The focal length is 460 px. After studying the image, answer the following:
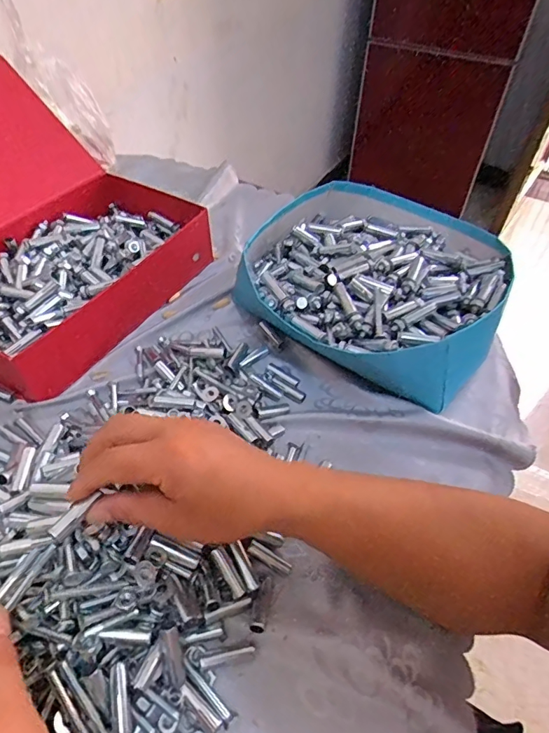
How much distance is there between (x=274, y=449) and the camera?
1.444 ft

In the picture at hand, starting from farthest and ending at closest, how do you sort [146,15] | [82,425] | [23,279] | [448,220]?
[146,15] > [448,220] > [23,279] > [82,425]

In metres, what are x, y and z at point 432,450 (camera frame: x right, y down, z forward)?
(0.154, 0.082, 0.449)

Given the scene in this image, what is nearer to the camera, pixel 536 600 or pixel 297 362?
pixel 536 600

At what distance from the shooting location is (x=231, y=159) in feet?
5.304

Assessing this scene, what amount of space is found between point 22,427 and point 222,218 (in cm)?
42.0

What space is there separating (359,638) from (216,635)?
0.340 ft

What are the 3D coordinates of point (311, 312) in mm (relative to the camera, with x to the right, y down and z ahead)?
(38, -55, 470)

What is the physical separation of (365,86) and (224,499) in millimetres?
1916

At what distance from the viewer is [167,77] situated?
109.2 centimetres

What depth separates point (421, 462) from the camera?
0.449 m

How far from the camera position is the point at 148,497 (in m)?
0.295

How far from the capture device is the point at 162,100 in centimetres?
111.5

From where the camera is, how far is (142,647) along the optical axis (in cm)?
31.7

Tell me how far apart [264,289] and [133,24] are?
83.8 centimetres

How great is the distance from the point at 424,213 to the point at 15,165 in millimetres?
517

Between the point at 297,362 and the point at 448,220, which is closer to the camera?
the point at 297,362

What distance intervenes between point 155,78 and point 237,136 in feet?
1.603

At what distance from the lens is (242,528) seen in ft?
0.989

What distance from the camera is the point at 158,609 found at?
0.323 metres

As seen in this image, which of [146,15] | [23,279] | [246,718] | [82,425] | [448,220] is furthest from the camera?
[146,15]

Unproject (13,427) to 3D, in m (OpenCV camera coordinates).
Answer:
(-0.250, 0.058, 0.442)
